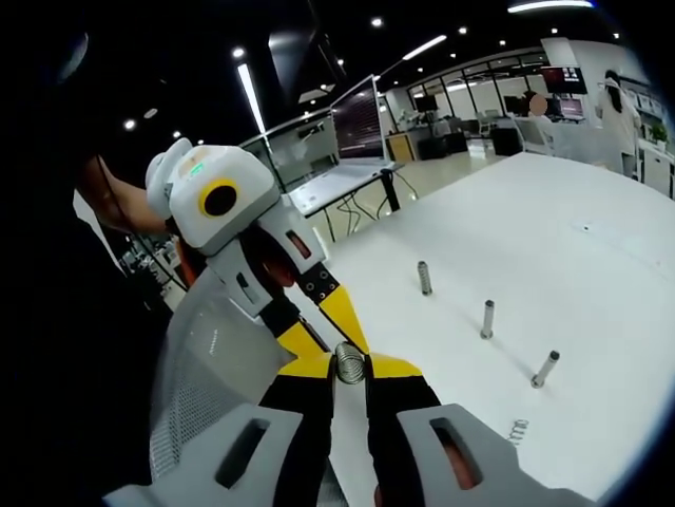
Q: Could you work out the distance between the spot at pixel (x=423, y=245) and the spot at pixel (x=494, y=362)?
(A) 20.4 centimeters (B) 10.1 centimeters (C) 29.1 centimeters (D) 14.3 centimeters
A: (C)
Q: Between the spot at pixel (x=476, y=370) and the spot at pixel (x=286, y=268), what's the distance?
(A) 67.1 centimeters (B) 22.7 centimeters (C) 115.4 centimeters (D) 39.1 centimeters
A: (B)
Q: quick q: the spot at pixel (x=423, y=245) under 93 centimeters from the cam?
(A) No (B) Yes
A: (B)
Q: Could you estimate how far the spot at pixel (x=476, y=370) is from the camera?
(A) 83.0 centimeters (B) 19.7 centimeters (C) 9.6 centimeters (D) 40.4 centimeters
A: (B)
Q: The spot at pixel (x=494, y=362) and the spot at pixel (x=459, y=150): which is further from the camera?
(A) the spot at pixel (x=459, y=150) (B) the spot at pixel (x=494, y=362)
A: (A)
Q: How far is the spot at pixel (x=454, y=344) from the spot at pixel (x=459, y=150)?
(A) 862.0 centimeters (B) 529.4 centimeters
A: (B)
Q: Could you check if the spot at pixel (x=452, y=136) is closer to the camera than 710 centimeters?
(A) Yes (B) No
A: (A)
